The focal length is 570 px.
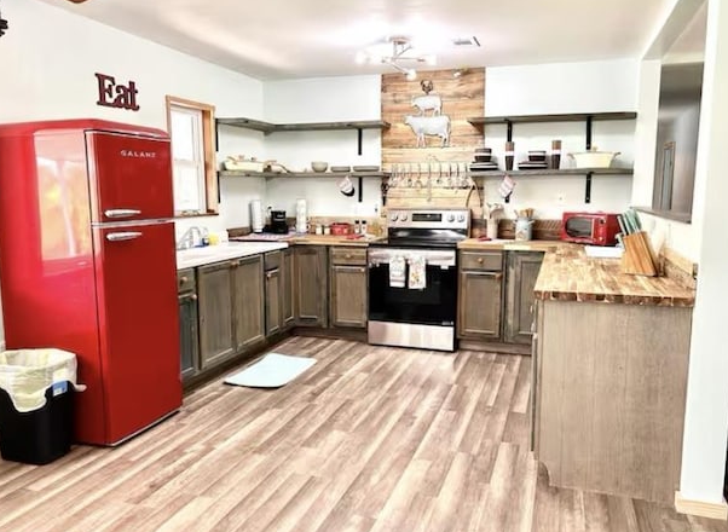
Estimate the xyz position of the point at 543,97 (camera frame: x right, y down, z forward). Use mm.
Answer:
(1552, -1457, 4886)

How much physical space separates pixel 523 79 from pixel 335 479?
3.79 m

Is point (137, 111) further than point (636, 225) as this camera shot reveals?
Yes

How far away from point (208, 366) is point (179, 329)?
0.47m

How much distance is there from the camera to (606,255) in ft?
12.1

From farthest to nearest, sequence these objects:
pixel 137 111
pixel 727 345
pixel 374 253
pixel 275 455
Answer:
pixel 374 253
pixel 137 111
pixel 275 455
pixel 727 345

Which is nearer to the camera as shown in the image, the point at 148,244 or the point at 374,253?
the point at 148,244

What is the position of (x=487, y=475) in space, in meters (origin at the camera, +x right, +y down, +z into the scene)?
(0.58, 0.99, 2.66)

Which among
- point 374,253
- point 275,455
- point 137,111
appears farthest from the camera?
point 374,253

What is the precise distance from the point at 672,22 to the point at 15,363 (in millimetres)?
4103

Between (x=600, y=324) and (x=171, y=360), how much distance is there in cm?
237

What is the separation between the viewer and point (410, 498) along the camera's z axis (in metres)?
2.46

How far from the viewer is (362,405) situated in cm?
355

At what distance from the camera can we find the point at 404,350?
15.8 feet

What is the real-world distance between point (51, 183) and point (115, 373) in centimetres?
100

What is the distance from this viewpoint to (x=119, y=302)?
2.94 m

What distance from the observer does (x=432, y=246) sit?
4.68m

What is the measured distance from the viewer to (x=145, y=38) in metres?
4.03

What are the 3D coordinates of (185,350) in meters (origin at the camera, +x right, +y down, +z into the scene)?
(-1.15, 0.54, 3.67)

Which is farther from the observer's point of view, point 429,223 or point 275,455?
point 429,223

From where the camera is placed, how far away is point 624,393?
2425mm

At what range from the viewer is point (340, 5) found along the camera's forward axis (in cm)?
326

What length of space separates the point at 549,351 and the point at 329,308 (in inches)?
110
